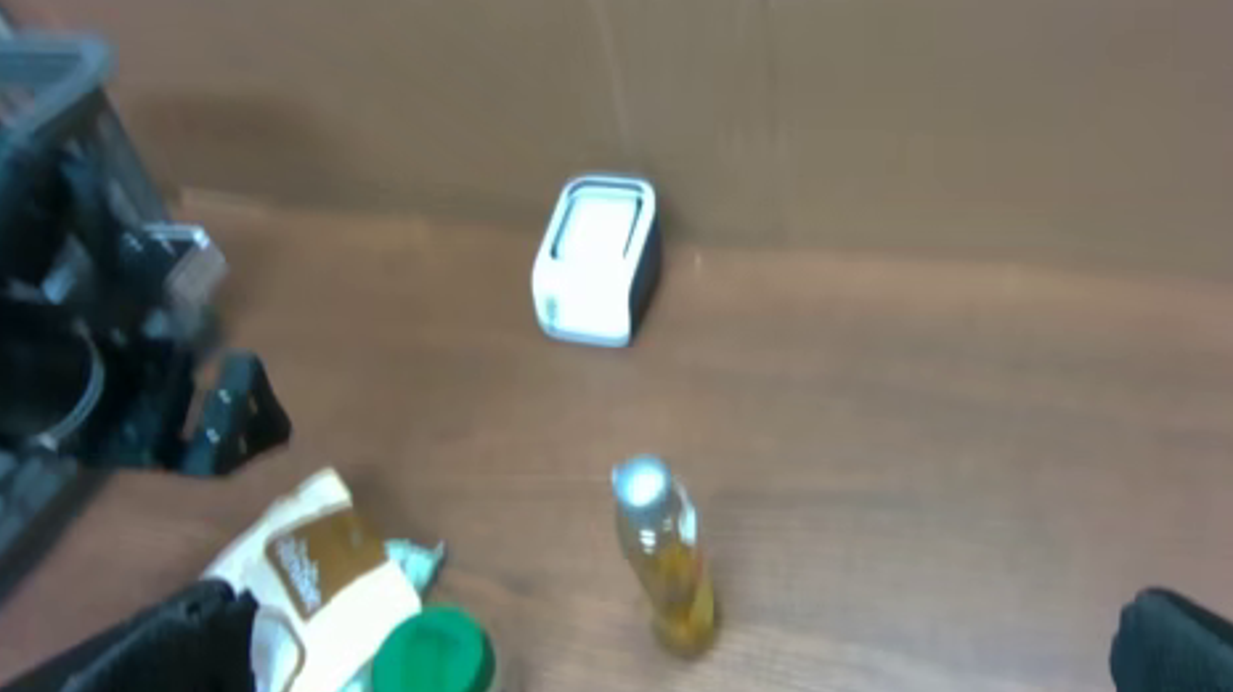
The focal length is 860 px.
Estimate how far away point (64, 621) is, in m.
0.628
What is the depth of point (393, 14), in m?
0.757
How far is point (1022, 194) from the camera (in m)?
0.711
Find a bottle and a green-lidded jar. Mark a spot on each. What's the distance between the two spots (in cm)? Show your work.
Bottle: at (656, 513), depth ≈ 45.4 cm
Green-lidded jar: at (444, 685), depth ≈ 47.4 cm
Offset in the image plane ≈ 15.6 cm
Depth offset = 47.4 - 45.4 = 2.0 cm
Total distance = √(offset in the image plane² + depth offset²) = √(15.6² + 2.0²) = 15.7 cm
